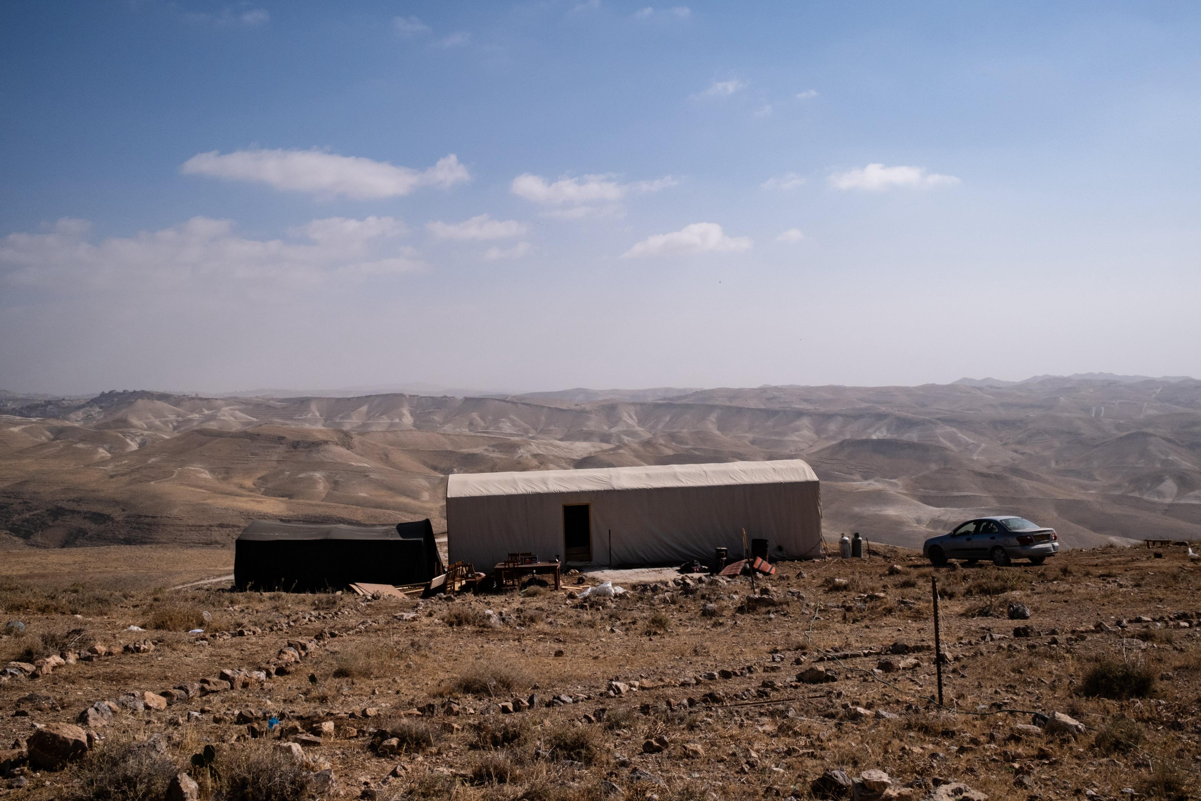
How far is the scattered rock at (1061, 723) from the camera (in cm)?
655.5
